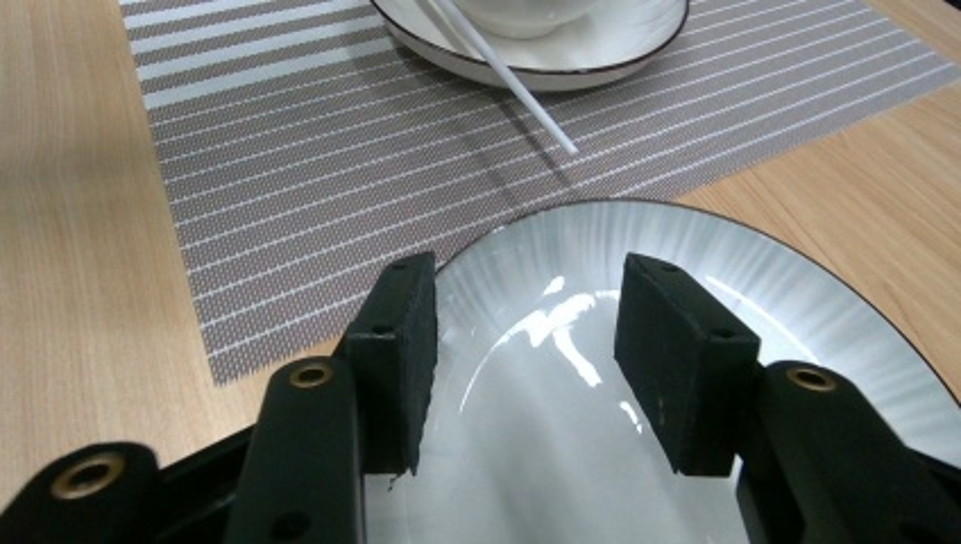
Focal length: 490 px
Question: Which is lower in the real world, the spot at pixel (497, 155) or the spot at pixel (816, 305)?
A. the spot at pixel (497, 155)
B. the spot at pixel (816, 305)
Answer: A. the spot at pixel (497, 155)

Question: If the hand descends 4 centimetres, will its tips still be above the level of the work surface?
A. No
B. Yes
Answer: B. Yes

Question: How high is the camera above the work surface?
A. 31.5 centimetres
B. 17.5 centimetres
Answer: B. 17.5 centimetres

